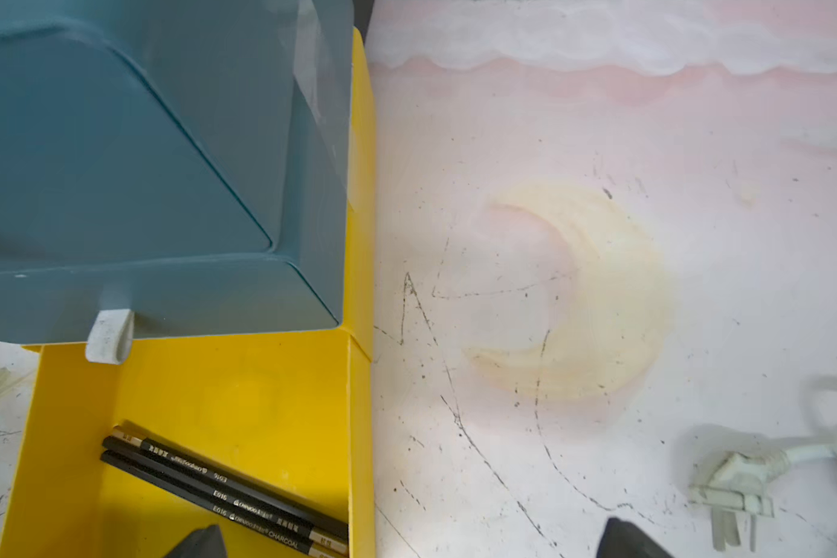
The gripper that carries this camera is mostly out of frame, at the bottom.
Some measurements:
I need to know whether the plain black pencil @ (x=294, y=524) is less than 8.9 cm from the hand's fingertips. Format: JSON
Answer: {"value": false}
